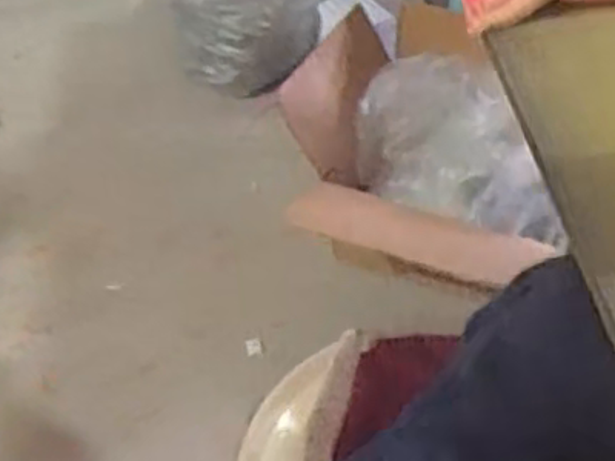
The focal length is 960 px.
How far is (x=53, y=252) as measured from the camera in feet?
5.167

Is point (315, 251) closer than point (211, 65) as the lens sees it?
Yes

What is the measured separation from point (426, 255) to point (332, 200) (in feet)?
0.588

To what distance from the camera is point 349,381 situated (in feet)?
2.577

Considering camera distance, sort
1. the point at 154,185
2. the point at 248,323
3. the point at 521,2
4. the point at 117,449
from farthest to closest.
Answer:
the point at 154,185
the point at 248,323
the point at 117,449
the point at 521,2

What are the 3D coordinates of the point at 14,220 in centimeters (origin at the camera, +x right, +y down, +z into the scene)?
(-48.0, -1.8, 162.8)

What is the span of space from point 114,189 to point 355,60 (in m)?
0.506

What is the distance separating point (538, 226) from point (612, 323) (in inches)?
32.17

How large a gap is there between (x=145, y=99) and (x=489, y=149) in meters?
0.729

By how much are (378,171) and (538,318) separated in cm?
82.5

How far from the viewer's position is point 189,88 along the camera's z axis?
5.920 feet

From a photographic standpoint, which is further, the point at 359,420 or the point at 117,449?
the point at 117,449

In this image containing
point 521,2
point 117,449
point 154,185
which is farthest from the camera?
point 154,185

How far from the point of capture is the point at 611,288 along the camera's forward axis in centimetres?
53.4

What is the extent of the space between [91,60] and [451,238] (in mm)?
959

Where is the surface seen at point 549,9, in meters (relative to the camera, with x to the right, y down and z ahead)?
(0.183, -0.167, 0.706)

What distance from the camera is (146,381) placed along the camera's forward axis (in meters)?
1.360

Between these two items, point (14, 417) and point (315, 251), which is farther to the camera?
point (315, 251)

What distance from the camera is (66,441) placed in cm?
129.3

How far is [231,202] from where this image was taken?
63.89 inches

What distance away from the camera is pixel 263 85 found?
173.3 centimetres

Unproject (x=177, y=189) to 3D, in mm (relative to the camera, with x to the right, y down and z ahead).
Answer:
(-223, -72, 1687)

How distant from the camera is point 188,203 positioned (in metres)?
1.658
